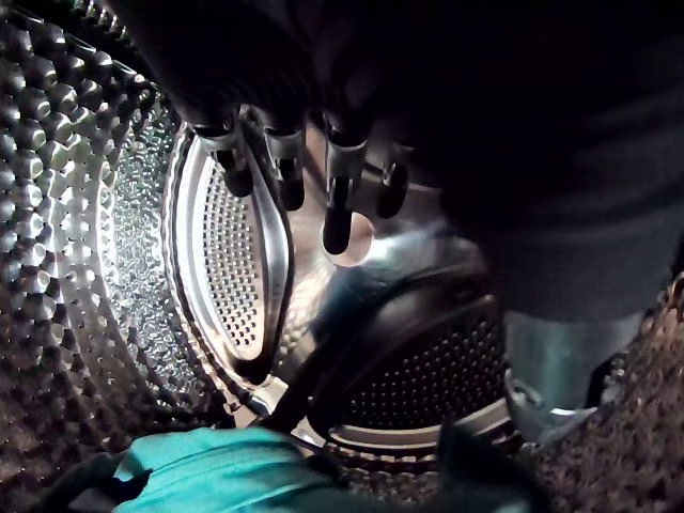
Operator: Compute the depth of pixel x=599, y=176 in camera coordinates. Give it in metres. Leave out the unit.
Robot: 0.055
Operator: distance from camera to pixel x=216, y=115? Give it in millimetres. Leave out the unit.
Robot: 90
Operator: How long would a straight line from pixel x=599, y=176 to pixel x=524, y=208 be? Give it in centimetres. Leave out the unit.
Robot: 1.3
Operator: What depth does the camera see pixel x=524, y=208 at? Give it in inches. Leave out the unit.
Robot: 2.5
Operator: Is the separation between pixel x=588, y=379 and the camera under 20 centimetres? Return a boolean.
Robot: True
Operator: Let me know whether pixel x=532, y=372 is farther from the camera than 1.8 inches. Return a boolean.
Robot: True
